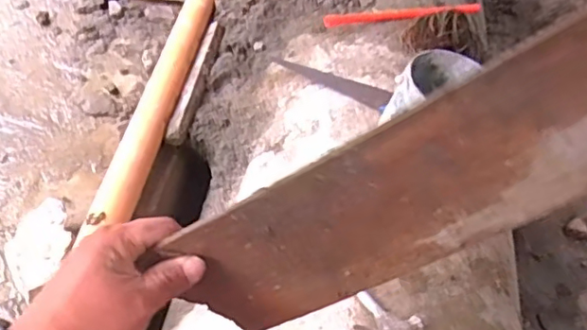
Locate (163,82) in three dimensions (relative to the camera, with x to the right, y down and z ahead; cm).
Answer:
(-31.7, -19.9, 141.3)

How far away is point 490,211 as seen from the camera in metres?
0.401

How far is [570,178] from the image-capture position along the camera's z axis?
0.383 metres

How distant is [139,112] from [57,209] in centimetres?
32.8

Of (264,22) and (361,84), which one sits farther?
(264,22)

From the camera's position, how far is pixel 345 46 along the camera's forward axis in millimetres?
1446

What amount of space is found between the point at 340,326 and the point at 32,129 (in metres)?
0.910

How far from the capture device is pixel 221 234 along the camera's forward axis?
397mm

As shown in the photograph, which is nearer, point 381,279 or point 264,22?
point 381,279

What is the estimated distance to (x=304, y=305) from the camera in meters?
0.469

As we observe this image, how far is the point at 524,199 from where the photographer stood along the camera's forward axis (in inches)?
15.58

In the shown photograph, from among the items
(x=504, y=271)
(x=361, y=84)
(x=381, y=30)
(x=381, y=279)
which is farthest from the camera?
(x=381, y=30)

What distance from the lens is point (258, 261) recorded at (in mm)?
421

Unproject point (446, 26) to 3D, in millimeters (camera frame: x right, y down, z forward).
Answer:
(355, -325, 1448)

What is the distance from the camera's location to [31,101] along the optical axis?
57.08 inches

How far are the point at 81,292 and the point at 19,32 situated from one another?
59.08 inches

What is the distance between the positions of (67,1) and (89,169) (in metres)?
0.675

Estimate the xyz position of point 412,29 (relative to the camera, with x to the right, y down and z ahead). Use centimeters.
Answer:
(27.8, -32.0, 145.2)

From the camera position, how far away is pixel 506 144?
0.353 metres

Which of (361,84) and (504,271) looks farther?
(361,84)

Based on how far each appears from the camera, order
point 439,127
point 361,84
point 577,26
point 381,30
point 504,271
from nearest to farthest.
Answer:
1. point 577,26
2. point 439,127
3. point 504,271
4. point 361,84
5. point 381,30

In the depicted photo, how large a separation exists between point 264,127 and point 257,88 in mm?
172

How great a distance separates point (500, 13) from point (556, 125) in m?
2.189
